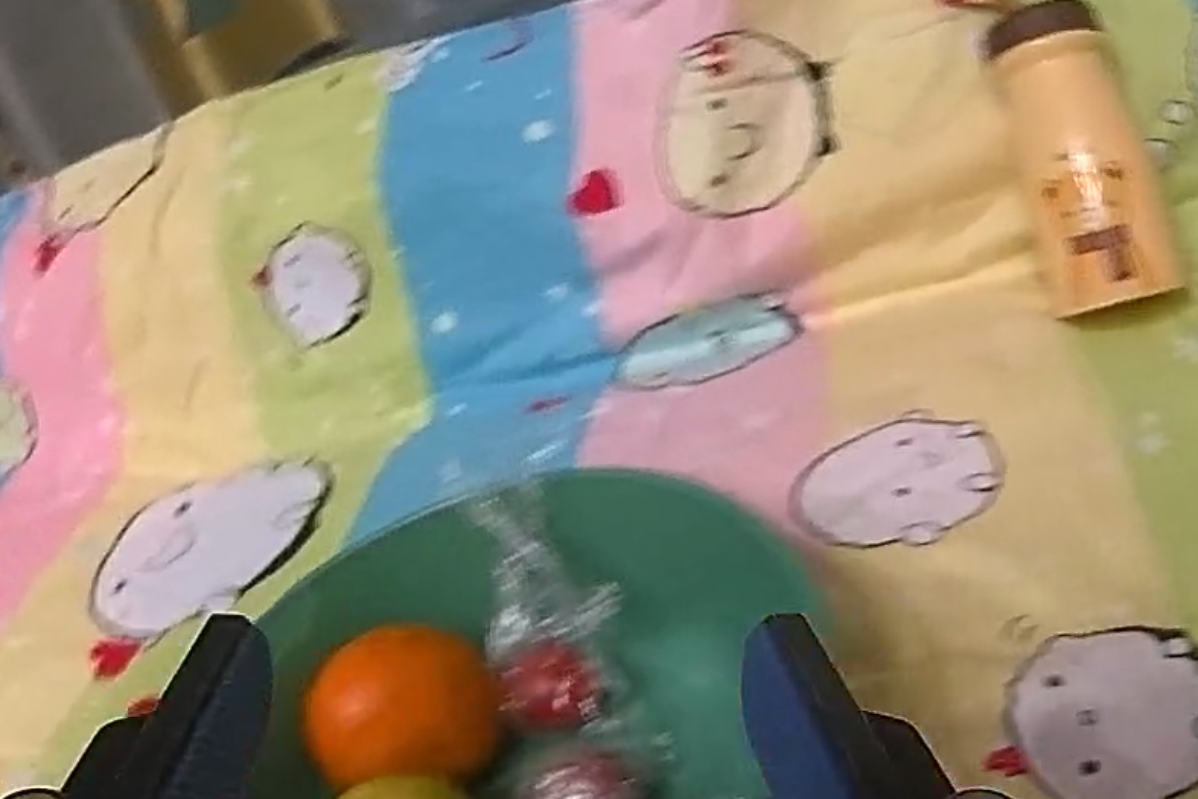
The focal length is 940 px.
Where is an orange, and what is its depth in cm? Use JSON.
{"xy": [404, 696], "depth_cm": 28.7}
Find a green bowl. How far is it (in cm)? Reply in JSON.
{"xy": [699, 572], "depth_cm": 28.3}
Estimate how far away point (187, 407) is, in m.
0.63
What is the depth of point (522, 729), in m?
0.31
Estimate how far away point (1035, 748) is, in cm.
22.4
